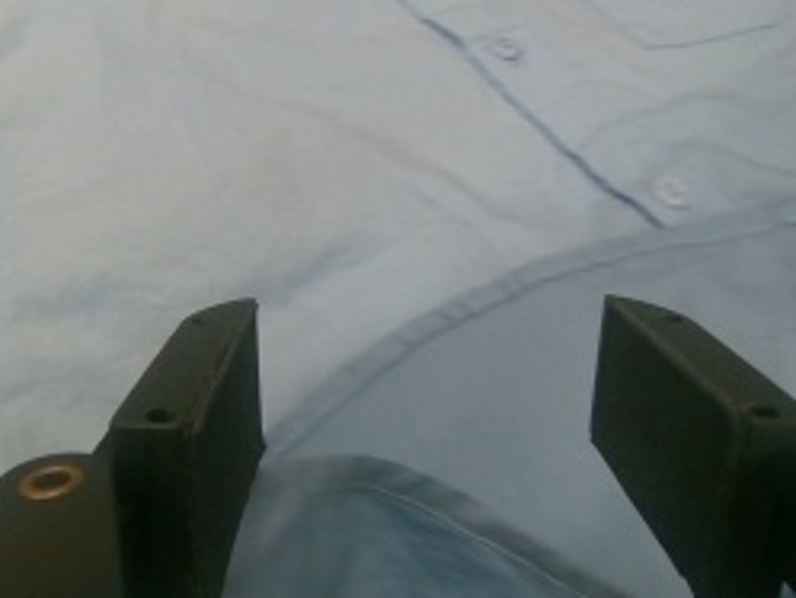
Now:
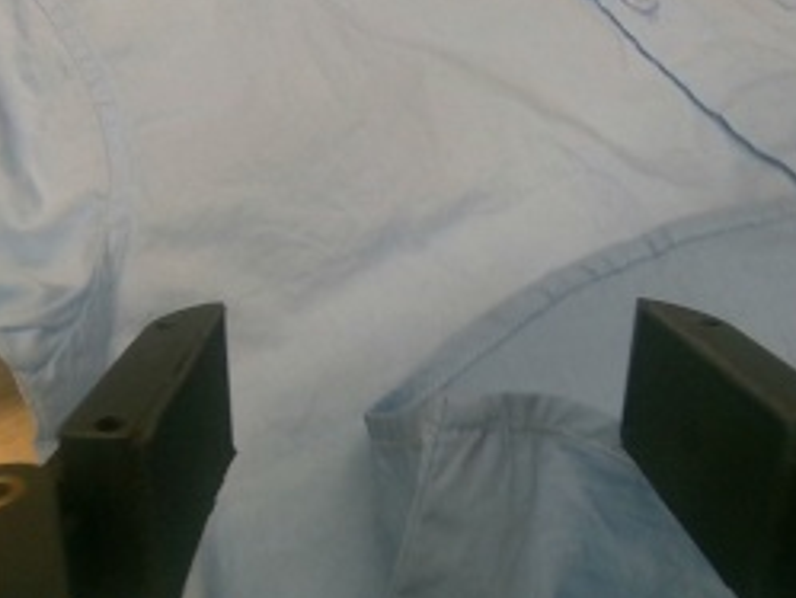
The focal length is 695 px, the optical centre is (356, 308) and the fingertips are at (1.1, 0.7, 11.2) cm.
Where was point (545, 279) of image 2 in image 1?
[402, 328]
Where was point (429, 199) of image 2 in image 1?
[291, 256]
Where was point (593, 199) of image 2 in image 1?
[450, 247]
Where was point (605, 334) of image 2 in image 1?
[456, 378]
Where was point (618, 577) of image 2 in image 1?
out of view
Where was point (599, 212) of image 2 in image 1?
[456, 259]
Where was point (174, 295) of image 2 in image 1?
[39, 366]
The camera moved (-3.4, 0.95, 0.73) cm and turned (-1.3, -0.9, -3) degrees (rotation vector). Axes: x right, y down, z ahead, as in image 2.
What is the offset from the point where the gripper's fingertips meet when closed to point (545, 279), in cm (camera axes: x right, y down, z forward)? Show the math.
Match in image 1: (402, 328)
Lens distortion: small
With the camera's turn undone = (402, 328) rotated by (1.3, 0.9, 3) degrees = (412, 315)
Parallax in x = 412 - 545 = -133 px
Pixels from centre = 412 - 356 = 56 px
Depth = (focal length * move right - pixels from centre * move ahead) / parallax = (695 * (-3.4) - 56 * 0.73) / (-133) = (-2363 - 40.88) / (-133) = -2403.88 / (-133) = 18.1 cm
Right of the camera = (x - centre x) * depth / focal length = (545 - 356) * 18.1 / 695 = 4.9 cm
Down from the camera = (y - centre y) * depth / focal length = (279 - 308) * 18.1 / 695 = -0.8 cm
From the fingertips = (right, down, depth) - fingertips = (4.9, -0.8, 18.1) - (1.1, 0.7, 11.2) = (3.8, -1.5, 6.9) cm
Between the fingers? no
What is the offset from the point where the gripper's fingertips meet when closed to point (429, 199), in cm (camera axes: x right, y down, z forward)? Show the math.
Match in image 1: (291, 256)
Lens distortion: small
With the camera's turn undone = (291, 256) rotated by (1.3, 0.9, 3) degrees = (305, 237)
Parallax in x = 305 - 429 = -124 px
Pixels from centre = 305 - 356 = -51 px
Depth = (focal length * move right - pixels from centre * move ahead) / parallax = (695 * (-3.4) - (-51) * 0.73) / (-124) = (-2363 - (-37.23)) / (-124) = -2325.77 / (-124) = 18.8 cm
Right of the camera = (x - centre x) * depth / focal length = (429 - 356) * 18.8 / 695 = 2.0 cm
Down from the camera = (y - centre y) * depth / focal length = (199 - 308) * 18.8 / 695 = -2.9 cm
From the fingertips = (right, down, depth) - fingertips = (2.0, -2.9, 18.8) - (1.1, 0.7, 11.2) = (0.9, -3.6, 7.6) cm
Between the fingers? no
